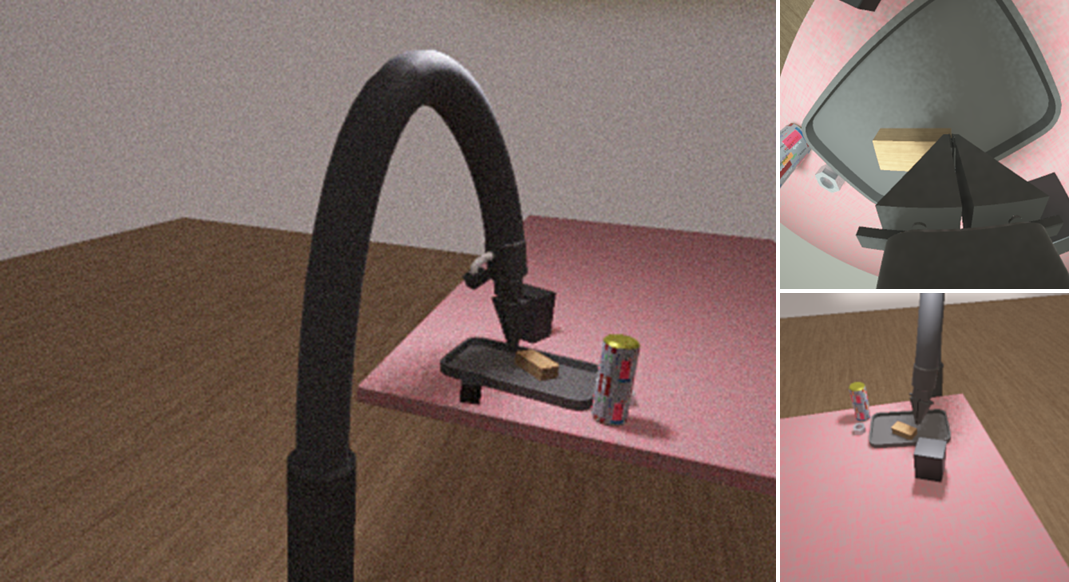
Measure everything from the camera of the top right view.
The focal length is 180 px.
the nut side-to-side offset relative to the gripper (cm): left by 15.9
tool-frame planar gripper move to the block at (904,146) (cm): left by 4.3, down by 1.2
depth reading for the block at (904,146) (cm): 17.0
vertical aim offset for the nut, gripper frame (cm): down by 7.5
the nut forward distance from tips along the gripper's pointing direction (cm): 4.7
